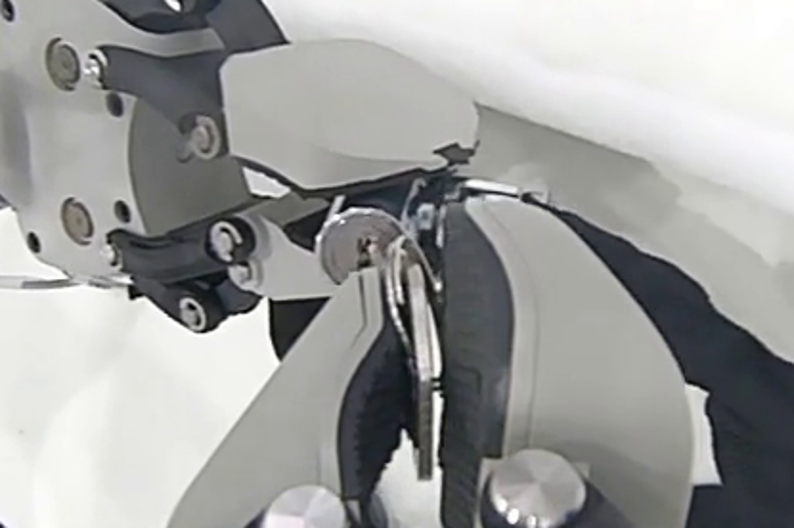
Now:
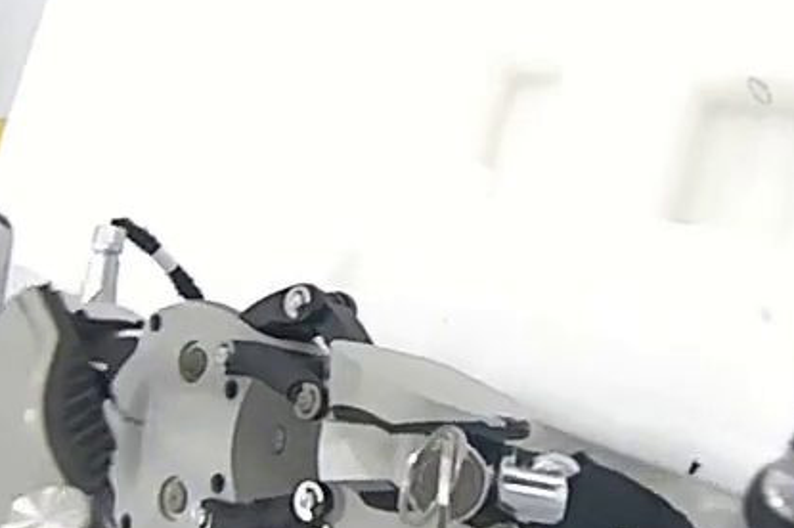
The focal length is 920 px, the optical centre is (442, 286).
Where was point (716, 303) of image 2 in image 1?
out of view
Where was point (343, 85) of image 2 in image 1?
out of view
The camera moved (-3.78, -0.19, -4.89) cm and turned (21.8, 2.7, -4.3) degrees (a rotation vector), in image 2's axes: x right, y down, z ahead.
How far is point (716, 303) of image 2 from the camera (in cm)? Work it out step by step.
In image 1: out of view, so can't triangulate
Depth by eye: about 27.8 cm
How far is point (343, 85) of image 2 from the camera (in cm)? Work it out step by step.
In image 1: out of view, so can't triangulate
Depth by eye: about 44.5 cm
